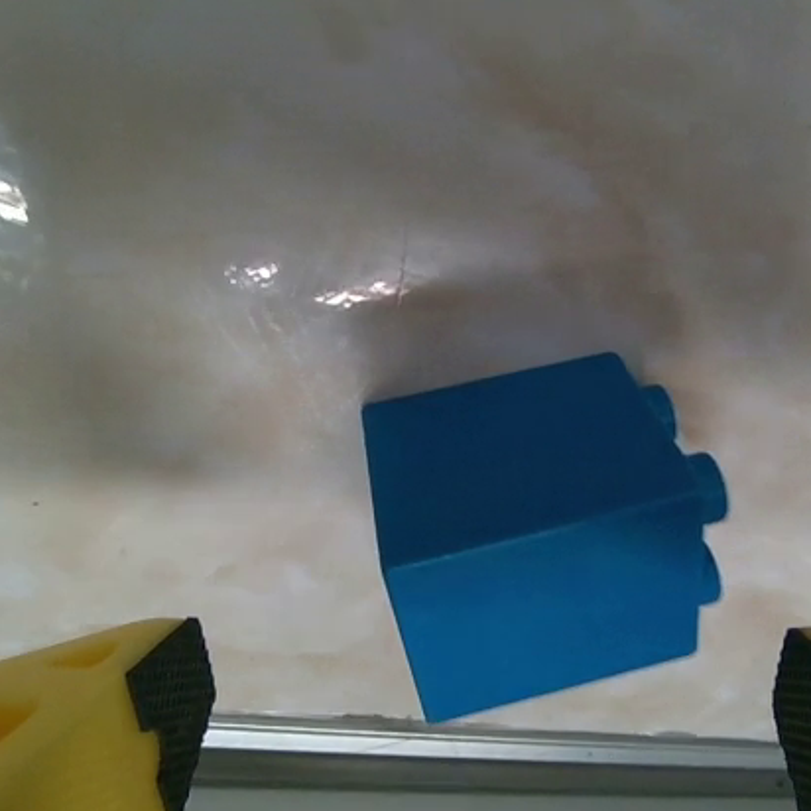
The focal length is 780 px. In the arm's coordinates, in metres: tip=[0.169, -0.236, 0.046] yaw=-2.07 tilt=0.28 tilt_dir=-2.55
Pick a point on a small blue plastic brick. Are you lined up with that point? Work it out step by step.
Small blue plastic brick: pixel (542, 508)
Going straight down, the gripper lands at: (489, 645)
Error right in the image ≈ 0.007 m
Error up in the image ≈ 0.018 m
Image right, in the arm's axes = (cos(yaw), sin(yaw)) = (cos(-2.07), sin(-2.07)) = (-0.479, -0.878)
Image up, in the arm's axes = (-sin(yaw), cos(yaw)) = (0.878, -0.479)
Move = error right * image right + error up * image up = 0.007 * (-0.479, -0.878) + 0.018 * (0.878, -0.479) = (0.012, -0.015) m
New position = tip + move = (0.169, -0.236) + (0.012, -0.015) = (0.181, -0.251) m
Length of the move = sqrt(0.012^2 + (-0.015)^2) = 0.019 m
Lined up (within 0.02 m)? 0.019 < 0.02, so yes
